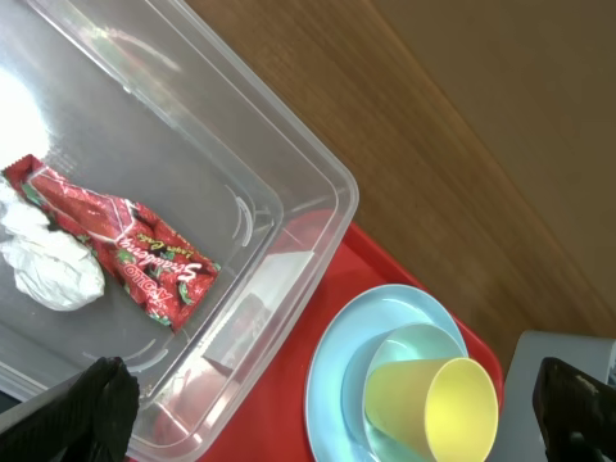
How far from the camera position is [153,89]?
0.308 m

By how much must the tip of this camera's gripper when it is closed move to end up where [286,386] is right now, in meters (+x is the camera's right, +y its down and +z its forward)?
(-0.021, 0.086, 0.227)

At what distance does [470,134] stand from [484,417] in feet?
1.098

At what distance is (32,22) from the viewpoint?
0.923 feet

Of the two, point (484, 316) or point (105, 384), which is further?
point (484, 316)

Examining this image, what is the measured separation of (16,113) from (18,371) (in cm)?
15.5

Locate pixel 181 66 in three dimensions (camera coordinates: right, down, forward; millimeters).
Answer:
(-78, -102, 263)

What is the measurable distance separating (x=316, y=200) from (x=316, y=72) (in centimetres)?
16.6

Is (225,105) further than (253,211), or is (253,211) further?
(253,211)

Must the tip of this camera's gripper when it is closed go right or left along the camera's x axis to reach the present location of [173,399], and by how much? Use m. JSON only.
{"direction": "left", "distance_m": 0.088}

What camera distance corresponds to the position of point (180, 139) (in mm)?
316

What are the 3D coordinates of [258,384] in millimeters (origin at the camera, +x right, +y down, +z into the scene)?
(-36, 114, 311)

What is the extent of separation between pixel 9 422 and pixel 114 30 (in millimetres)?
289

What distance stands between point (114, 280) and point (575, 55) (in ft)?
1.462

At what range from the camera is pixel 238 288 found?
31.0 centimetres

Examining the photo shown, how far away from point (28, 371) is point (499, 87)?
19.15 inches

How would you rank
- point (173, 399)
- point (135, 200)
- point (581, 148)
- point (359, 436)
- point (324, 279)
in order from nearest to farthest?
point (173, 399), point (135, 200), point (359, 436), point (324, 279), point (581, 148)

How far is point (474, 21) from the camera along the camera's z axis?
41.0cm

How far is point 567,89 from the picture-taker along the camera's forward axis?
409 millimetres

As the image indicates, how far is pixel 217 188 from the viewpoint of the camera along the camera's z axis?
324 mm

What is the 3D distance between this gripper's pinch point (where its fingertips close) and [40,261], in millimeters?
205

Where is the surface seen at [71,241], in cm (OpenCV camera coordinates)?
(-13.4, 0.6, 24.4)

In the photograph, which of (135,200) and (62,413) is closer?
(62,413)

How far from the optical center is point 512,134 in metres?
0.480

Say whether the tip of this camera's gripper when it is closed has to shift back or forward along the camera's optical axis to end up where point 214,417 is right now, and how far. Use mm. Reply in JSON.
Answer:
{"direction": "forward", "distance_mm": 104}

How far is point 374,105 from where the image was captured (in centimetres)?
42.7

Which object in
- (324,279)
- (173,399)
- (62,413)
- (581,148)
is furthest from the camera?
(581,148)
